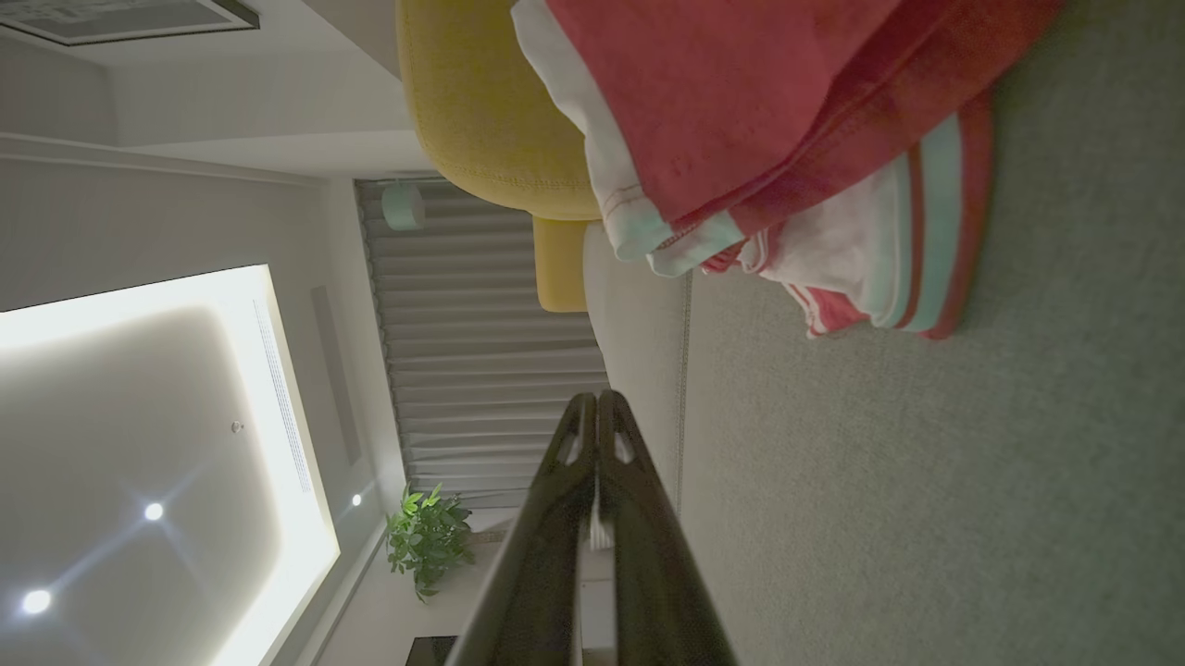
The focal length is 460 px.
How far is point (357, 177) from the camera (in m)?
3.405
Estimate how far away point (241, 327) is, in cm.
266.6
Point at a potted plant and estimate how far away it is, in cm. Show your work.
Location: (430, 530)
Opposite edges: (392, 565), (461, 508)
Size in the image = √((461 − 392)² + (565 − 508)²) = 89 px
True size ≈ 69.6 cm
Distance from the camera = focal length × true size / size in the image = 460 × 69.6 / 89 = 359.7 cm
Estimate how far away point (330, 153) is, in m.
2.184
